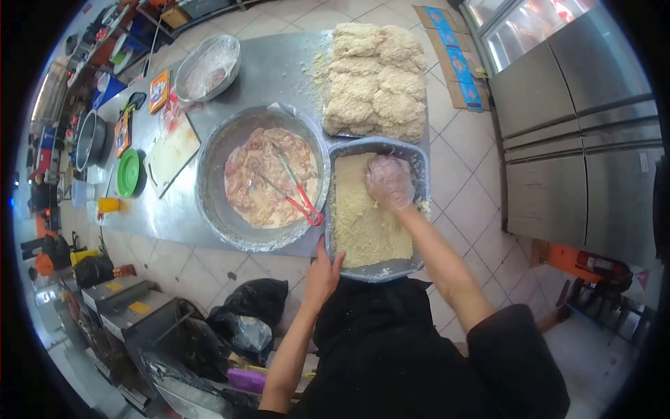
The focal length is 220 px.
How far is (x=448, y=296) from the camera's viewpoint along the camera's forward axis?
336 mm

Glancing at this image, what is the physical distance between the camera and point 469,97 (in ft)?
4.287

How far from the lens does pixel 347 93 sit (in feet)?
1.512

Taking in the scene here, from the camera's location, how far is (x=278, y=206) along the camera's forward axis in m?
0.585

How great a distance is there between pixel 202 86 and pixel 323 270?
0.646 m

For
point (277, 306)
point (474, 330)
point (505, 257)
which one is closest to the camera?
point (474, 330)

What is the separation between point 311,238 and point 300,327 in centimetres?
28.2

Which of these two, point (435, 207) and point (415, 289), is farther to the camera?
point (435, 207)

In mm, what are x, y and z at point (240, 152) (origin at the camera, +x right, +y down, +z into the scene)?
(-306, -174, 576)

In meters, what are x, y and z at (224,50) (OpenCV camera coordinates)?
(-0.380, -0.515, 0.466)

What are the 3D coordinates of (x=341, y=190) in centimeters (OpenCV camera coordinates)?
(-0.4, -4.9, 54.5)

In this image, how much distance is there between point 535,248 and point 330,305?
1.954 meters

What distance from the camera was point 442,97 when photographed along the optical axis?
4.312 feet

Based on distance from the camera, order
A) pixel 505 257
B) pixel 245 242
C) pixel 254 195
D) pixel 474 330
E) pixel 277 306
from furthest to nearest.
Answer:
pixel 505 257 → pixel 277 306 → pixel 254 195 → pixel 245 242 → pixel 474 330

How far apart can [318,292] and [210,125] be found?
0.642 meters

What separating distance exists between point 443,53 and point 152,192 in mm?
2136

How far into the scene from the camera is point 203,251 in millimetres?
1368

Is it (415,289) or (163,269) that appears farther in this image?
(163,269)

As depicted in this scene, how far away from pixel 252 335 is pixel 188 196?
2.829 feet

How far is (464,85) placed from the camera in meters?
1.311

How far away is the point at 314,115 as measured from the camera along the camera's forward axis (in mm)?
597

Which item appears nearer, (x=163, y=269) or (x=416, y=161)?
(x=416, y=161)

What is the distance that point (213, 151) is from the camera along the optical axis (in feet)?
1.678
